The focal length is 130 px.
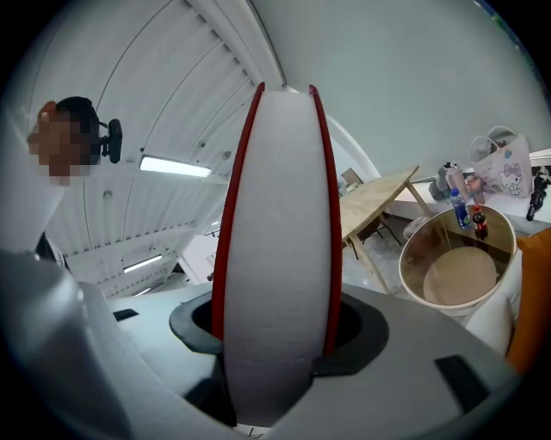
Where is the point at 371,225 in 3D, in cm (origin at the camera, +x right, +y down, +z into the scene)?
(98.2, 10.3, 115.1)

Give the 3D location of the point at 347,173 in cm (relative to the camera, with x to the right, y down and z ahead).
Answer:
(125.8, -73.9, 204.4)

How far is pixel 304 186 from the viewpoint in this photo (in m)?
0.065

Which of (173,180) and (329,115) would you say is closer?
(329,115)

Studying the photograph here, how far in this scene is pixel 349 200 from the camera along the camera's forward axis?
4.640 ft

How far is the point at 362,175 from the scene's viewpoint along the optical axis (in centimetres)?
162.8

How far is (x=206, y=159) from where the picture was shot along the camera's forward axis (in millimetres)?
2200

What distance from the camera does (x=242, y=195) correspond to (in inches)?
2.54

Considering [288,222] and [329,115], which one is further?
[329,115]

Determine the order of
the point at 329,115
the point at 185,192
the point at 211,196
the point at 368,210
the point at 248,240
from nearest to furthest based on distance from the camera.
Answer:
the point at 248,240
the point at 368,210
the point at 329,115
the point at 185,192
the point at 211,196

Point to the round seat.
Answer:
(454, 274)

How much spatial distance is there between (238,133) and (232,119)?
39.1 cm

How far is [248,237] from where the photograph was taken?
60 mm

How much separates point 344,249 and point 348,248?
0.082m

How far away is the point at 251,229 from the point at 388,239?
2.018m

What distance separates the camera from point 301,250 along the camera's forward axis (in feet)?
0.192

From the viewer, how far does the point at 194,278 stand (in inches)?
171.80

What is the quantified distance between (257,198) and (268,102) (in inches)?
3.16
